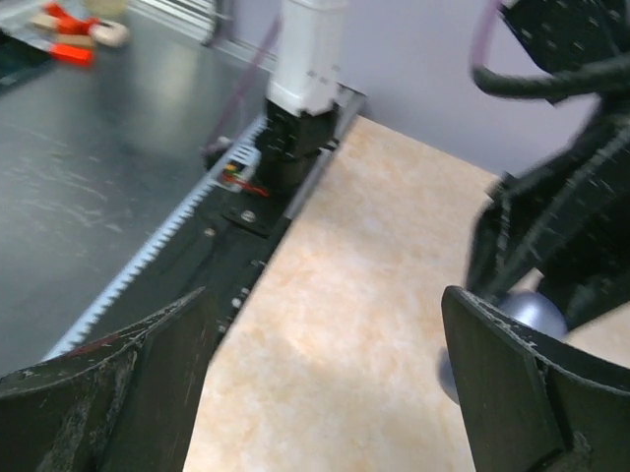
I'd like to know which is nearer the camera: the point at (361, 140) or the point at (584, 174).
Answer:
The point at (584, 174)
